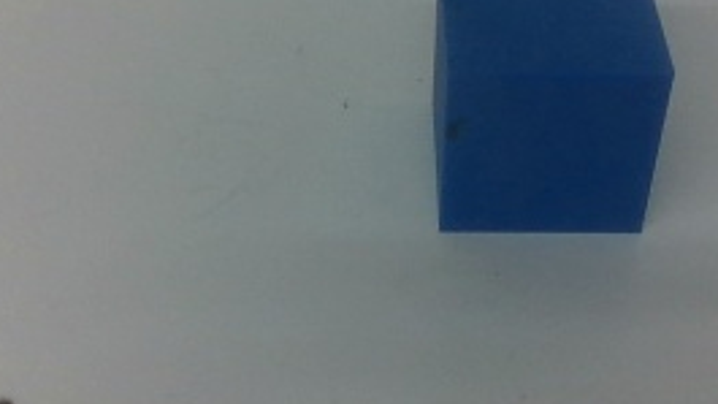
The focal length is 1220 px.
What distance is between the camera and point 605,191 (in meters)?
0.28

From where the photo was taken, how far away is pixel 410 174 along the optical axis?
1.007ft

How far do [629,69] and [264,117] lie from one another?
4.23 inches

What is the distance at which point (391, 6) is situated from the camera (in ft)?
1.17

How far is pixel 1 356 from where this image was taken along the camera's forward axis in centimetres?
26.7

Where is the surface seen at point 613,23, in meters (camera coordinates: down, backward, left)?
(-0.039, -0.264, -0.055)

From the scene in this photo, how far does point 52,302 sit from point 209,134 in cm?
6.5

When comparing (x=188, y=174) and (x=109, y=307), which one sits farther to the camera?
(x=188, y=174)

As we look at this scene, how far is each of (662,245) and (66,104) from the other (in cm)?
15.9

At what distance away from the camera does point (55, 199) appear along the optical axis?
0.30 m

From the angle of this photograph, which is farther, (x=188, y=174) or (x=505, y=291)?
(x=188, y=174)

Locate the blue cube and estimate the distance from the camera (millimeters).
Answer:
(551,88), 256 millimeters

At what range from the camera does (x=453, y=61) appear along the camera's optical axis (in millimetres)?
258

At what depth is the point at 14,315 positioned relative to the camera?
275 mm

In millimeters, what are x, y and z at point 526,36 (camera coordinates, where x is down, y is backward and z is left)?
(-36, -262, -36)

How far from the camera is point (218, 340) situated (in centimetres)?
26.9

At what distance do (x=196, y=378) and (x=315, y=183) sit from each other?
65mm

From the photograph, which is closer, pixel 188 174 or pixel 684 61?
pixel 188 174
